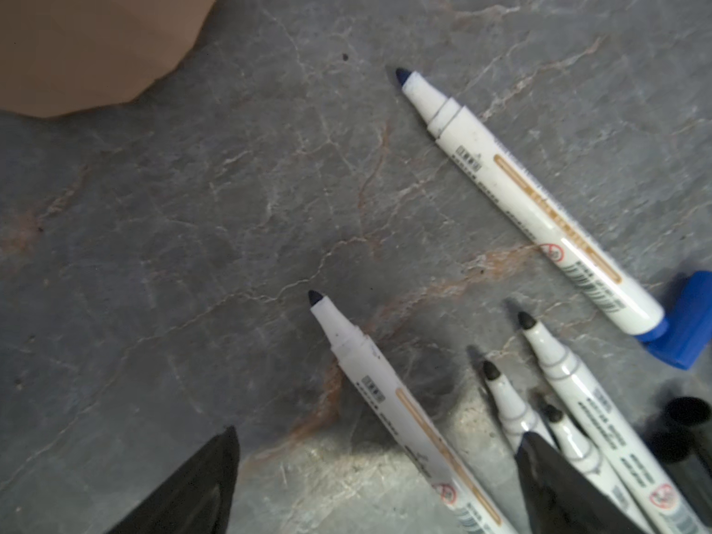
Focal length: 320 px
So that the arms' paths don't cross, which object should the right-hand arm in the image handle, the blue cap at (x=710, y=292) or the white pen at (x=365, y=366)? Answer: the blue cap
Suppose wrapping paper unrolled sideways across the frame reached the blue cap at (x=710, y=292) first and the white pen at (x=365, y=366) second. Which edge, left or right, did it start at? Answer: right
